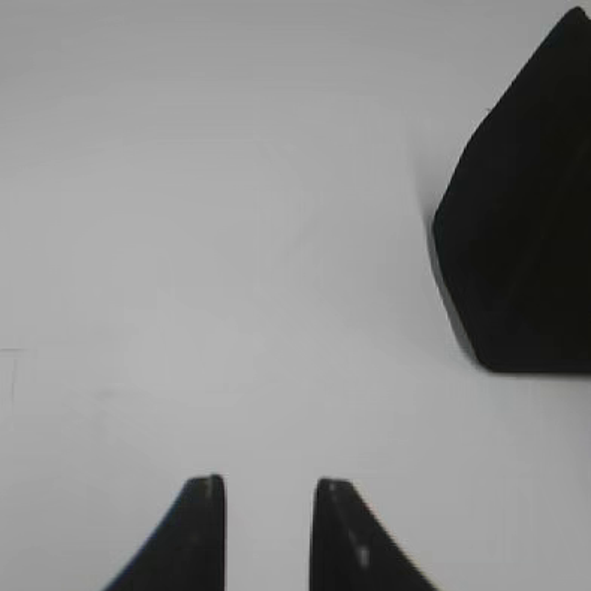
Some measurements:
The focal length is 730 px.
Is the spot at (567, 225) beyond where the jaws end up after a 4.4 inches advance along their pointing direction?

yes

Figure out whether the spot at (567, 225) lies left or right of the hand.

Confirmed: right.

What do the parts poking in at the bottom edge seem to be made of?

Probably plastic or rubber

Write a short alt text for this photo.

A gripper's view of a plain grey surface with a black angular shape at the right.

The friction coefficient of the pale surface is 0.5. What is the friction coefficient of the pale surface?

The friction coefficient of the pale surface is 0.5.

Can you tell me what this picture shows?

A pale grey, mostly empty surface is seen from above, with a black angular object cut off at the right edge and two dark gripper fingers at the bottom.

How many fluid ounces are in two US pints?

32 fluid ounces

